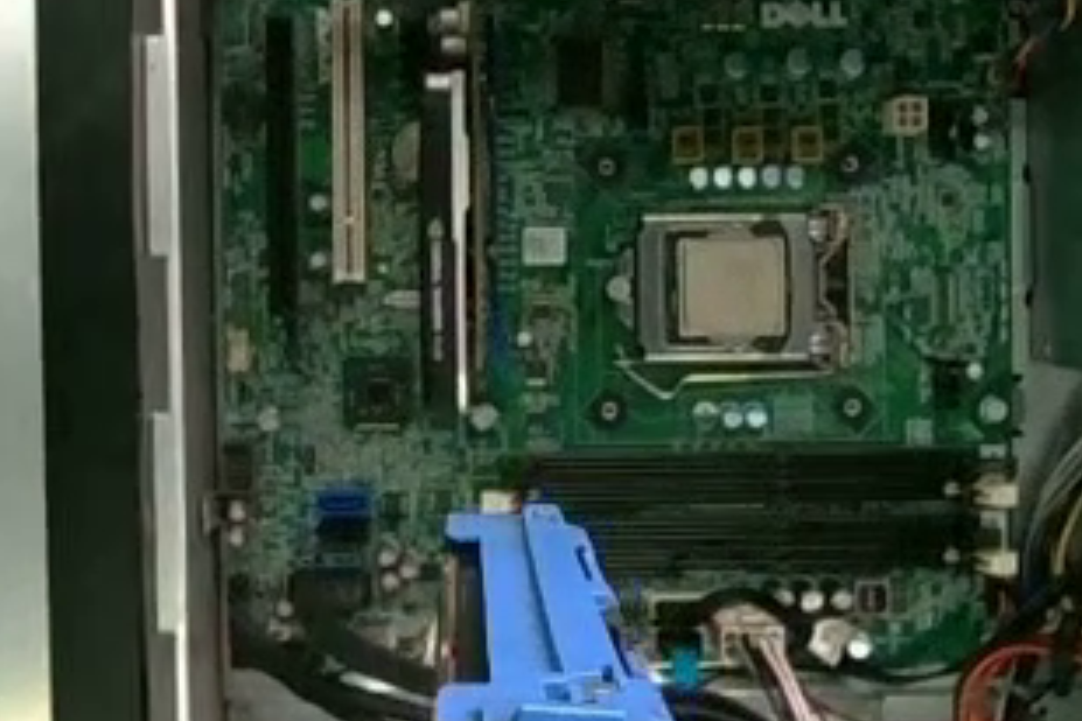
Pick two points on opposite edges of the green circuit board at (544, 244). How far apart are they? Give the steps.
True size ≈ 24.2 cm
Opposite edges: (221, 253), (1009, 233)
Size in pixels = sqrt((1009 - 221)^2 + (253 - 233)^2) = 788 px
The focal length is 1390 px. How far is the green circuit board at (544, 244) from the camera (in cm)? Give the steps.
Distance = focal length * true size / size in pixels = 1390 * 24.2 / 788 = 42.7 cm
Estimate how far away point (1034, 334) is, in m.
0.429
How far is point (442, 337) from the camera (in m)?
0.358
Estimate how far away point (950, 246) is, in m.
0.425
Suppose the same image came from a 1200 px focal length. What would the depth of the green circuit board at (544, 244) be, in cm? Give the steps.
Distance = focal length * true size / size in pixels = 1200 * 24.2 / 788 = 36.9 cm
